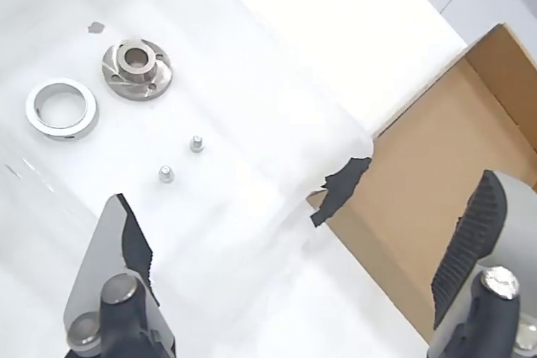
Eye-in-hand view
Input: Which side edge of the frame is the metal flanged hub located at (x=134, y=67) closest to: left or right?
Output: left
Input: With columns numbered from the right edge, is the column shift that would bring the metal flanged hub to the centre positive or negative?
Output: negative
